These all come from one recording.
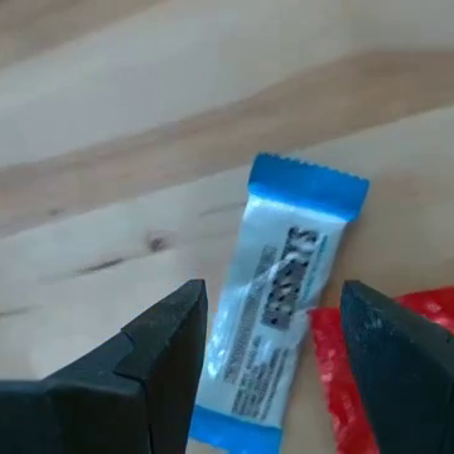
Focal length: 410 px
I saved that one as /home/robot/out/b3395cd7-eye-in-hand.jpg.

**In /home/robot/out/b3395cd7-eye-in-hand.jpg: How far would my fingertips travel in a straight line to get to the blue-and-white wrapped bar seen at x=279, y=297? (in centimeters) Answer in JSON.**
{"result_cm": 1.4}

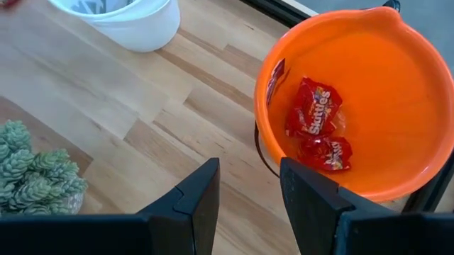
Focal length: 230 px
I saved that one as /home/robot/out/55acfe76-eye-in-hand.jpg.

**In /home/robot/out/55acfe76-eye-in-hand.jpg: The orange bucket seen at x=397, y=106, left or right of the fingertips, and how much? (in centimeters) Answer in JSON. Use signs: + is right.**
{"right_cm": 16.1}

